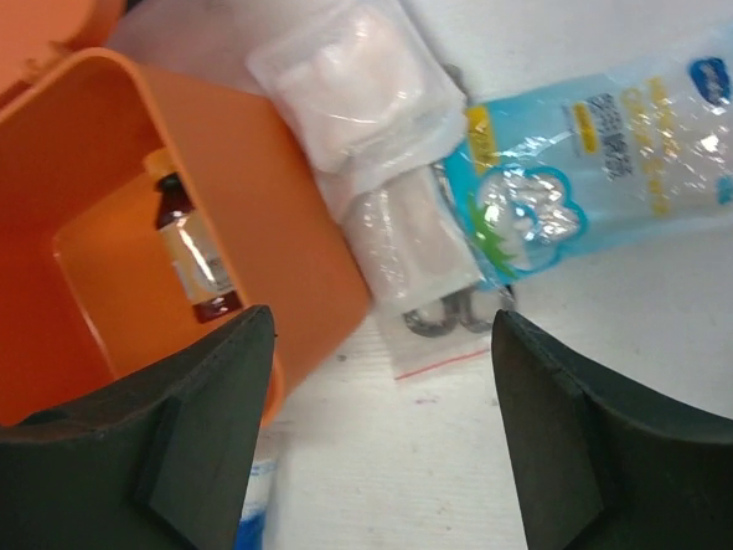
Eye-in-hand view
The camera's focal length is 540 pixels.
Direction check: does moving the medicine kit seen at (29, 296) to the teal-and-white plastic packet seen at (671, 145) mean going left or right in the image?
Right
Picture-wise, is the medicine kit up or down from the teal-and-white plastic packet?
Down
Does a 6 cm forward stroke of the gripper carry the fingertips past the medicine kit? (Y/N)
N
